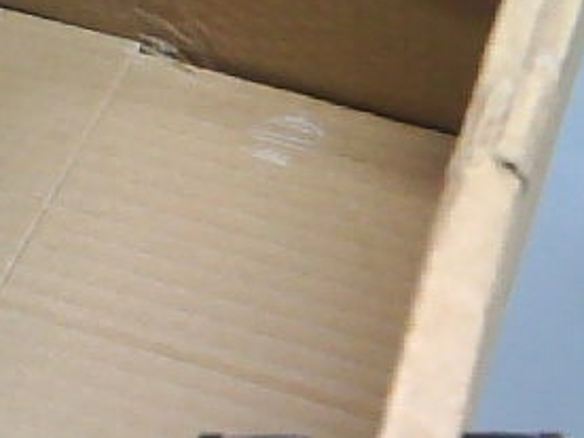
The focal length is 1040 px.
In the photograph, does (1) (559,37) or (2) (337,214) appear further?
(2) (337,214)

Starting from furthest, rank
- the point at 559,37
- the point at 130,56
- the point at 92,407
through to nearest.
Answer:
the point at 130,56 → the point at 92,407 → the point at 559,37

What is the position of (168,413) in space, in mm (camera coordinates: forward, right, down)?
(310, -36, 57)

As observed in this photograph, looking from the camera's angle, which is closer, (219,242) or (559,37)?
(559,37)

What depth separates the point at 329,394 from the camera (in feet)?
1.002

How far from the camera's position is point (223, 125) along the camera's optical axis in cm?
36.5

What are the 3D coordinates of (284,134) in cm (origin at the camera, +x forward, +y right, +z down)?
(36.2, -0.2, -2.9)

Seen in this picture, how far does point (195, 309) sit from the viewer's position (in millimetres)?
327

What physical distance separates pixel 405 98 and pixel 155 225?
3.67 inches

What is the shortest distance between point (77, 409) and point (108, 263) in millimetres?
49

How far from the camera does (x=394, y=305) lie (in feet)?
1.054

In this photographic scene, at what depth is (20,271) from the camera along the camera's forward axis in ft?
1.119

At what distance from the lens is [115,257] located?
1.114 feet

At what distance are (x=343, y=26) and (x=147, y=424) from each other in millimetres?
137

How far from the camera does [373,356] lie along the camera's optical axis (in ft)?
1.024

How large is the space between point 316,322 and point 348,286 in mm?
16

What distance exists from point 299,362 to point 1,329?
0.308 feet

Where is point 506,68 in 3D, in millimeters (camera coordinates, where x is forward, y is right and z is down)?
(138, 29, -20)

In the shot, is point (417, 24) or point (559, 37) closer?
point (559, 37)

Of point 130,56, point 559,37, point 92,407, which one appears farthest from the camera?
point 130,56

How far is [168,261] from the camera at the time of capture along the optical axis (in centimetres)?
33.7

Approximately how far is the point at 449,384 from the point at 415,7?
219 millimetres

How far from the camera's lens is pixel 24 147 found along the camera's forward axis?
0.367 m
